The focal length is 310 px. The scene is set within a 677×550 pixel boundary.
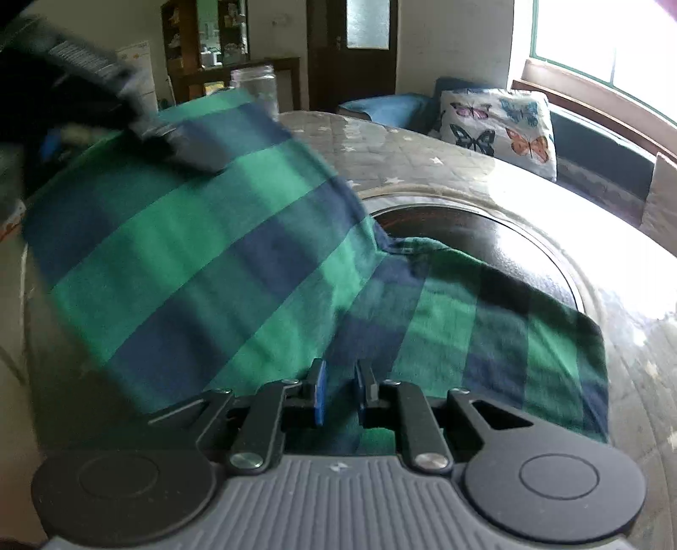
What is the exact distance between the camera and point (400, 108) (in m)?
1.420

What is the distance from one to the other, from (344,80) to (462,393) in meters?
2.896

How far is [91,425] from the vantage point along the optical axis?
0.480 ft

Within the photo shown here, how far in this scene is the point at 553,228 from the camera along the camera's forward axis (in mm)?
316

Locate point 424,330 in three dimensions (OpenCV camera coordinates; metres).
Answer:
(0.052, 0.023, 0.190)

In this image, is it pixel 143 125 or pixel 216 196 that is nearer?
pixel 143 125

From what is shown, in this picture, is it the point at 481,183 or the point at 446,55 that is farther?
the point at 446,55

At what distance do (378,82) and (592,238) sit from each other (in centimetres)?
240.7

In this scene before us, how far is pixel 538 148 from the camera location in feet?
3.836

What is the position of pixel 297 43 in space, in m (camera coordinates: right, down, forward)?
(-0.370, -2.155, 2.053)

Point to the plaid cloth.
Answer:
[237,254]

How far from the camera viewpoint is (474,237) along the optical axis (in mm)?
301

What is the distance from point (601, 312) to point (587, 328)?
7.2cm

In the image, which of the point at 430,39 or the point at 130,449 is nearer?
the point at 130,449

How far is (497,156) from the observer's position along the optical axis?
1.239 metres

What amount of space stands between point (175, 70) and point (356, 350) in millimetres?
5162

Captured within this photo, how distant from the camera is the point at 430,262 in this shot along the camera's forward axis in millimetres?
238
